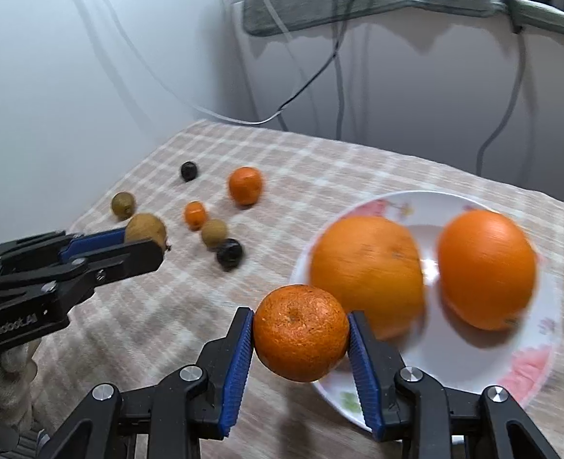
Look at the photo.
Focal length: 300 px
> Check whether the distance from the camera to the surface at (388, 291) is below 8.9 in.
Yes
> What is the distance between the surface at (235, 344) and the surface at (72, 356), measured point to point? (Unit: inches)
9.0
> In this picture, how far from the camera is the surface at (72, 356)? (Unit: inches)
8.2
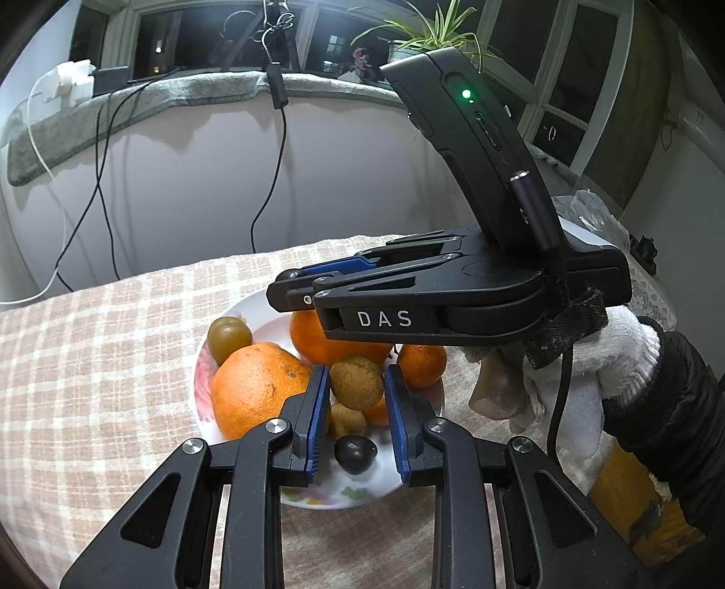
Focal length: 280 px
> Check whether the distance from the camera to the surface at (281, 258) is below 20 in.
Yes
> What is the distance between the surface at (358, 333) and the surface at (281, 258), measured point to point? (Unit: inches)
8.9
> In this picture, how far from the camera is the surface at (261, 287)? (Unit: inches)
10.5
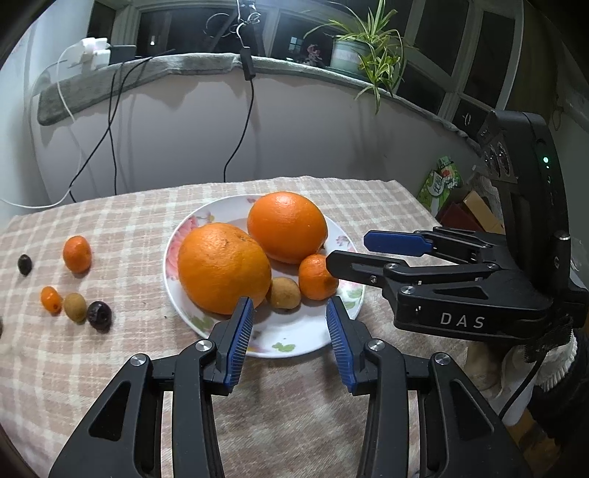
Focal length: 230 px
> Check whether the distance from the camera to the surface at (246, 366) is below 10 in.
Yes
> What is the distance between the surface at (357, 188) and the surface at (246, 366), measured point to point? (Unit: inches)
13.7
> In this picture, how far from the camera is the surface at (413, 310)? (Unit: inches)
3.2
